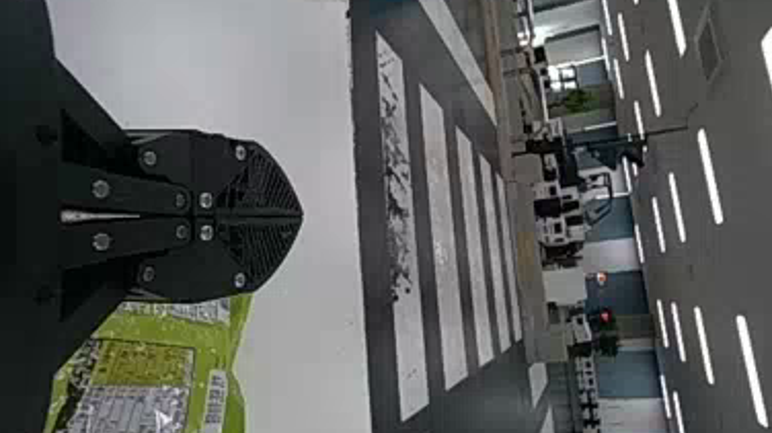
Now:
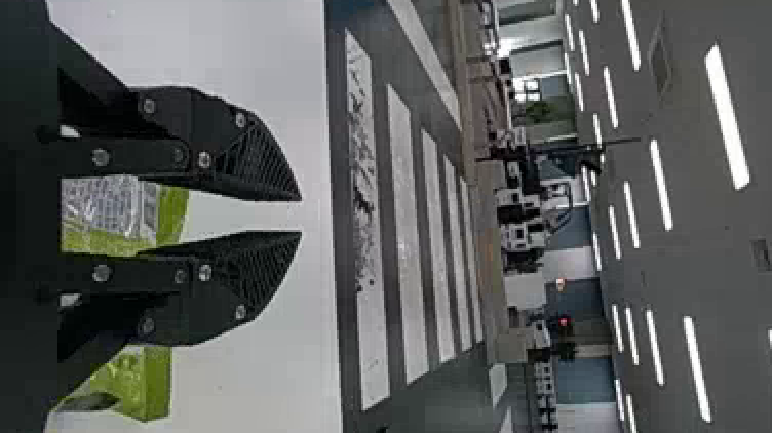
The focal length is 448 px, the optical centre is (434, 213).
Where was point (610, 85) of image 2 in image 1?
[652, 71]
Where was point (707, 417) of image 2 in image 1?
[764, 422]
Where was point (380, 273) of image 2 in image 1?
[416, 280]
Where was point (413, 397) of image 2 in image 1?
[452, 402]
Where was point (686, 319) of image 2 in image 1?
[739, 318]
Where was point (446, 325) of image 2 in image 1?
[485, 327]
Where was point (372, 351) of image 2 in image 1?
[410, 361]
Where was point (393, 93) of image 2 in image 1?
[425, 91]
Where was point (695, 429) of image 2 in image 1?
out of view
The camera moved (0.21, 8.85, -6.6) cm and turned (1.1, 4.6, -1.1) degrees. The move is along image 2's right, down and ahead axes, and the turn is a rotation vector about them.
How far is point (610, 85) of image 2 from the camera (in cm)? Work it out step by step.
Match in image 1: (652, 71)
Lens distortion: small
Corrected for the turn = (652, 71) rotated by (-1.1, -4.6, 1.1) degrees = (610, 89)
Parallax in y = 89 - 85 = 4 px, too small to triangulate
Estimated depth ≈ 846.6 cm
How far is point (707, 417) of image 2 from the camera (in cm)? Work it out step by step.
Match in image 1: (764, 422)
Lens distortion: small
Corrected for the turn = (764, 422) rotated by (-1.1, -4.6, 1.1) degrees = (710, 427)
Parallax in y = 427 - 417 = 10 px
Pixels from centre = 427 - 213 = 214 px
Depth = (focal length × move down - pixels from centre × move ahead) / parallax = (448 × 8.85 - 214 × (-6.6)) / 10 = (3964.8 - (-1412.4)) / 10 = 5377.2 / 10 = 537.7 cm
